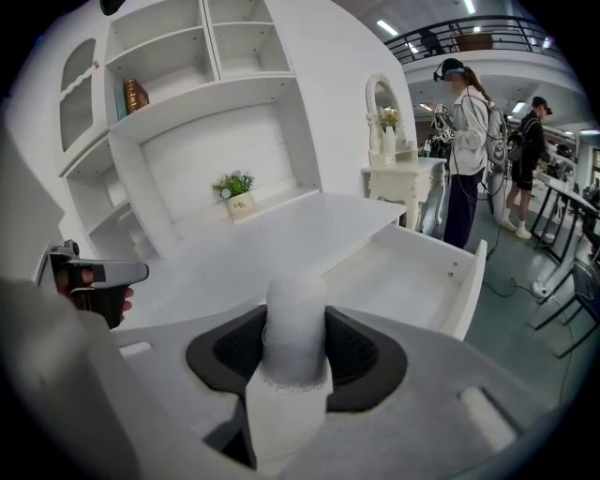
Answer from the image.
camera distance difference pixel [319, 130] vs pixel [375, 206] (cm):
35
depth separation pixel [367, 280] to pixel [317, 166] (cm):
25
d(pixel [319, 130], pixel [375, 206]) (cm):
65
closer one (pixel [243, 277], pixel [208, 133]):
pixel [243, 277]
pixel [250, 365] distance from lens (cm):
8
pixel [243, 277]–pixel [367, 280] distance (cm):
28
